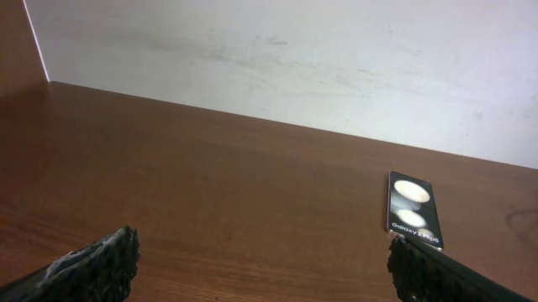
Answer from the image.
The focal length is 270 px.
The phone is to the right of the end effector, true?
Yes

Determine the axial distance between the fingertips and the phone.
10.0 inches

